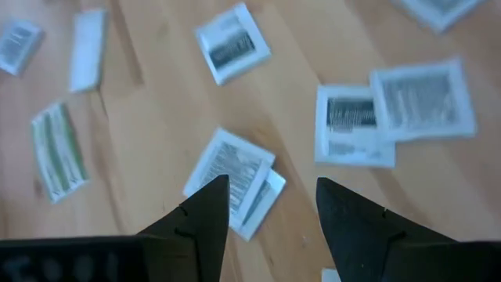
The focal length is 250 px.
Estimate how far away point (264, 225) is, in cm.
17.2
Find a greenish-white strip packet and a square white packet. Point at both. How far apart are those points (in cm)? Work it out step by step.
Greenish-white strip packet: pixel (63, 173), depth ≈ 22.1 cm
Square white packet: pixel (236, 49), depth ≈ 20.7 cm
Difference across the image ≈ 18.4 cm
Depth difference = 22.1 - 20.7 = 1.4 cm
Straight-line distance = √(difference across the image² + depth difference²) = √(18.4² + 1.4²) = 18.5 cm
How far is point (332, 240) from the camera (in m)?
0.090
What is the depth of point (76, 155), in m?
0.222
